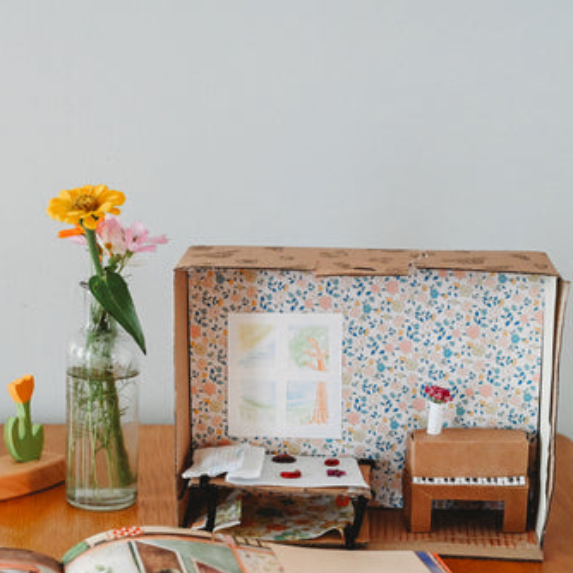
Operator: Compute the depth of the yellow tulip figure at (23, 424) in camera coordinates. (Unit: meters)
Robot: Roughly 1.26m
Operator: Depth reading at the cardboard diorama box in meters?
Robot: Roughly 1.21m
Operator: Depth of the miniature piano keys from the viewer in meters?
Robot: Roughly 1.16m
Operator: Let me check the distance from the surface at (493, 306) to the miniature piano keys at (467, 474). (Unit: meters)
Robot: Roughly 0.12m
